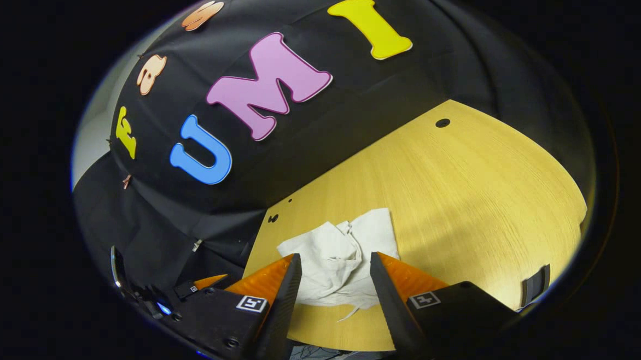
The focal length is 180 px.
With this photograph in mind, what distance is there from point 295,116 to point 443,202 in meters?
0.546

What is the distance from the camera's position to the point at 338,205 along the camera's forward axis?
0.590 metres

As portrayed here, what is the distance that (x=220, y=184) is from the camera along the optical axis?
30.48 inches

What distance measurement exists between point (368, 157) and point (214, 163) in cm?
66.3

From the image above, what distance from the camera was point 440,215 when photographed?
29.6cm

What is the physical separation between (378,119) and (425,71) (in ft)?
1.019

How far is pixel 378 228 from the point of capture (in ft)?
1.196

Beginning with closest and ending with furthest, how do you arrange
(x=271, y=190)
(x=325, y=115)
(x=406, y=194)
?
(x=406, y=194), (x=325, y=115), (x=271, y=190)

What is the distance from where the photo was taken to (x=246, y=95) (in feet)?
1.632

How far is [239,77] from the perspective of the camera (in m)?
0.443

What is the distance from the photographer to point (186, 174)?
2.300 feet

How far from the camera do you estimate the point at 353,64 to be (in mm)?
448

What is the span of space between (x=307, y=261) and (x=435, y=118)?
26.85 inches

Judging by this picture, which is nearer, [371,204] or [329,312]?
[329,312]

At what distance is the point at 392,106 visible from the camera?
0.570m

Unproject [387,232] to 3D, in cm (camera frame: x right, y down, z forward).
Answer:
(14.6, 13.2, 34.7)

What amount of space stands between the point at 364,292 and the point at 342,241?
0.492ft

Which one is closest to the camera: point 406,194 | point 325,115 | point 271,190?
point 406,194

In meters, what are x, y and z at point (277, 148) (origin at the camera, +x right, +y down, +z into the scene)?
(-0.172, -0.143, 0.674)

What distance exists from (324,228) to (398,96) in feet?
1.902

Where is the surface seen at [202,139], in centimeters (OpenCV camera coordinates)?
(-49.1, -19.1, 58.5)

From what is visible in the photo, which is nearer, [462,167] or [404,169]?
[462,167]

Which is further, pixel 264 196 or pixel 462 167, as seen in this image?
pixel 264 196
